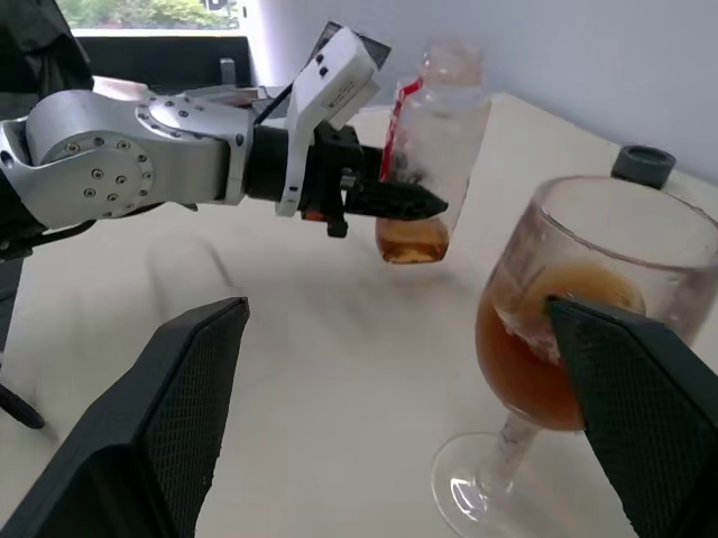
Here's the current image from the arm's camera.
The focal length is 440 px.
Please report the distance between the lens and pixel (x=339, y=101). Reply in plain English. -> Judging by eye, pixel (x=339, y=101) is 10.7 inches from the camera.
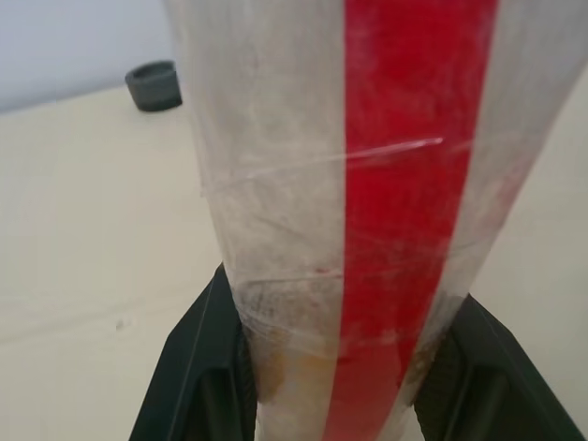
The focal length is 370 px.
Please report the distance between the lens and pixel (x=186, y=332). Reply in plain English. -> Judging by eye, pixel (x=186, y=332) is 2.4 inches from the camera.
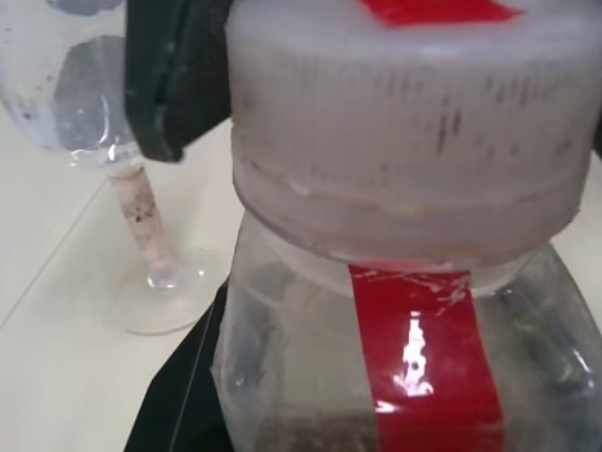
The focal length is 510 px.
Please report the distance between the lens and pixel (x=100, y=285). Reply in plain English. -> Judging by eye, pixel (x=100, y=285) is 12.6 inches from the camera.
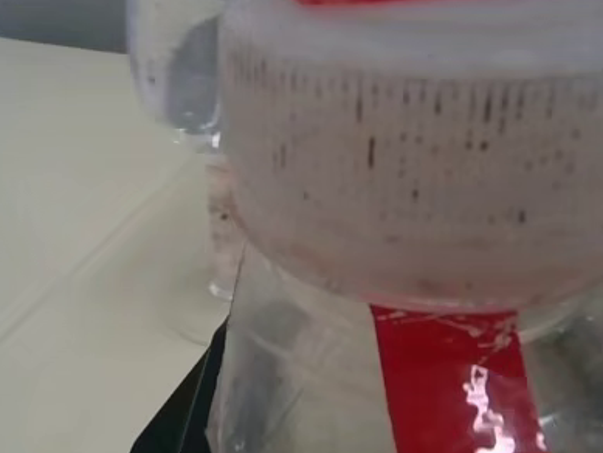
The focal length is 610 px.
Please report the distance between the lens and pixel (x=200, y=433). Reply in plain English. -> Judging by eye, pixel (x=200, y=433) is 2.5 inches from the camera.
